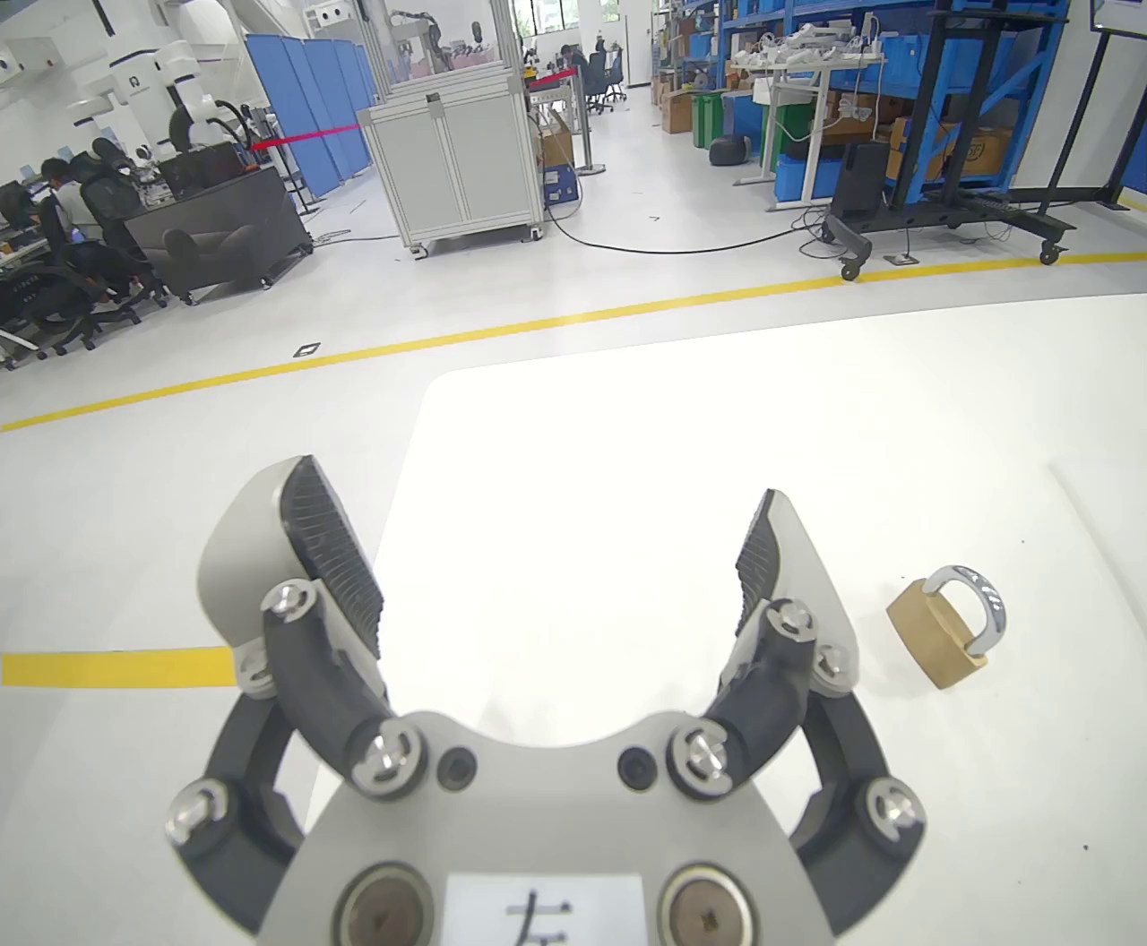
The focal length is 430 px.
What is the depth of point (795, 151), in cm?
255.9
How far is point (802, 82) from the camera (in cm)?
239.1
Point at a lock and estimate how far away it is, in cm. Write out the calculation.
Position in the image: (940, 631)
Edges: (924, 578), (982, 666)
Apparent span = sqrt((982 - 924)^2 + (666 - 578)^2) = 105 px
True span ≈ 4.4 cm
Depth = focal length * true span / apparent span = 430 * 4.4 / 105 = 18.0 cm
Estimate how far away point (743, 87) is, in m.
3.203
